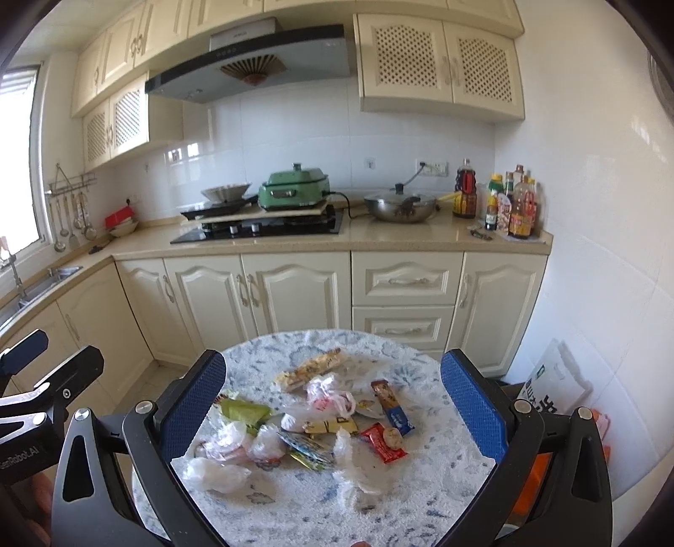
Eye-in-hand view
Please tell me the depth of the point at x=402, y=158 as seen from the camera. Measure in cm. approx. 119.3 cm
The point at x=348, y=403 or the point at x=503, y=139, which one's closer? the point at x=348, y=403
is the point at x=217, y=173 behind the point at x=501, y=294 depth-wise yep
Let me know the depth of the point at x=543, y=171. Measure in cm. approx. 72.6 cm
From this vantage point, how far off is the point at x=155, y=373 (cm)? approx. 125.5 cm
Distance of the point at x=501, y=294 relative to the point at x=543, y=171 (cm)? approx. 55.0 cm
